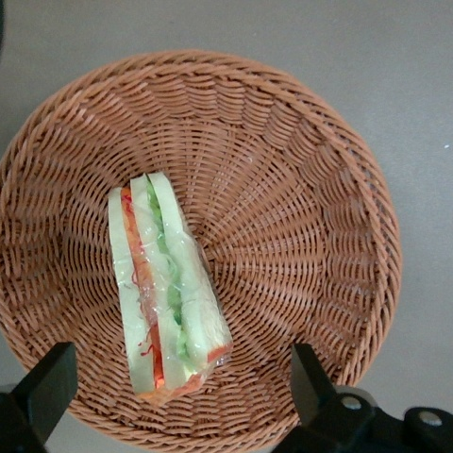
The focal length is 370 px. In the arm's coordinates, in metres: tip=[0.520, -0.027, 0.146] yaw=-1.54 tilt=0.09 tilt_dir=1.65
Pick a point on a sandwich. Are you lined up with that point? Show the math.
Sandwich: pixel (163, 280)
Going straight down, the gripper lands at: (199, 310)
Gap right in the picture ≈ -0.022 m
Gap up in the picture ≈ 0.015 m
Picture right, in the arm's axes = (cos(yaw), sin(yaw)) = (cos(-1.54), sin(-1.54)) = (0.031, -1.000)
Picture up, in the arm's axes = (-sin(yaw), cos(yaw)) = (1.000, 0.031)
Move = gap right × picture right + gap up × picture up = -0.022 × (0.031, -1.000) + 0.015 × (1.000, 0.031) = (0.014, 0.022) m
New position = tip + move = (0.520, -0.027) + (0.014, 0.022) = (0.534, -0.005) m
Length of the move = √(0.014² + 0.022²) = 0.026 m
Lined up (within 0.02 m)? 0.026 ≥ 0.02, so no
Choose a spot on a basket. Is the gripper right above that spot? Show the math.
Basket: pixel (314, 189)
Going straight down, the gripper lands at: (199, 310)
Gap right in the picture ≈ 0.078 m
Gap up in the picture ≈ 0.064 m
Picture right, in the arm's axes = (cos(yaw), sin(yaw)) = (cos(-1.54), sin(-1.54)) = (0.031, -1.000)
Picture up, in the arm's axes = (-sin(yaw), cos(yaw)) = (1.000, 0.031)
Move = gap right × picture right + gap up × picture up = 0.078 × (0.031, -1.000) + 0.064 × (1.000, 0.031) = (0.066, -0.076) m
New position = tip + move = (0.520, -0.027) + (0.066, -0.076) = (0.586, -0.103) m
Length of the move = √(0.066² + (-0.076)²) = 0.101 m
Lined up (within 0.02 m)? 0.101 ≥ 0.02, so no
